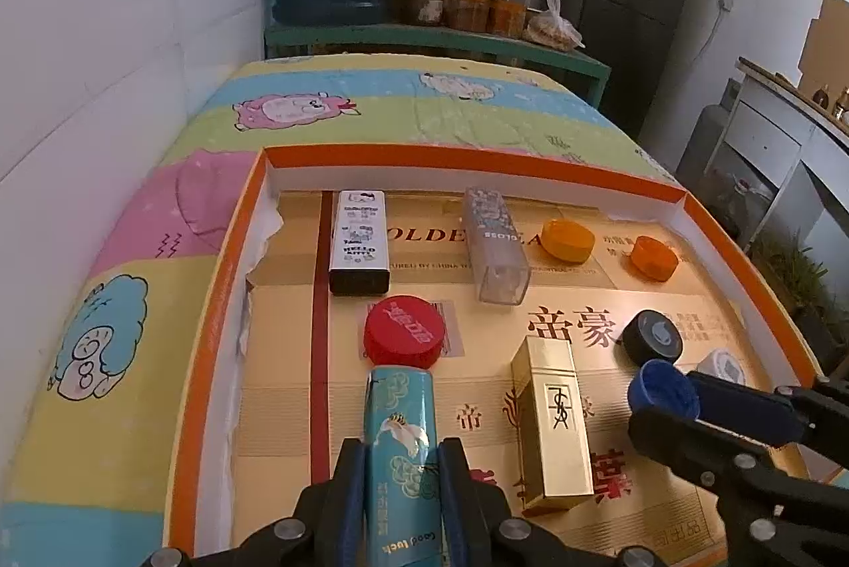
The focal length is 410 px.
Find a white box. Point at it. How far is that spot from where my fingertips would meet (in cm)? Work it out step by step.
Where the fingertips would meet: at (403, 451), depth: about 13.1 cm
White box: at (359, 242), depth: about 17.4 cm
Forward = object depth - fingertip depth = 17.4 - 13.1 = 4.3 cm
Right of the fingertips: about -1.9 cm
Down from the fingertips: about -7.9 cm
Distance = sqrt(forward^2 + right^2 + down^2) = sqrt(4.3^2 + (-1.9)^2 + (-7.9)^2) = 9.2 cm
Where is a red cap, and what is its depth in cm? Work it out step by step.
Pixel: (404, 331)
Opposite edges: (364, 328), (446, 335)
Size in pixels = sqrt((446 - 364)^2 + (335 - 328)^2) = 82 px
Real size: about 3.0 cm
Distance from the camera = focal length * real size / size in pixels = 410 * 3.0 / 82 = 15.0 cm
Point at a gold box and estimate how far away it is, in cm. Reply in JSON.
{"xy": [554, 425], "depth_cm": 12.5}
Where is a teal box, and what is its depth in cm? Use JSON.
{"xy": [401, 479], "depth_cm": 11.3}
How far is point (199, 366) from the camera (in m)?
0.115
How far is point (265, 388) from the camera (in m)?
0.140
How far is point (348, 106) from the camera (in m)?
0.335
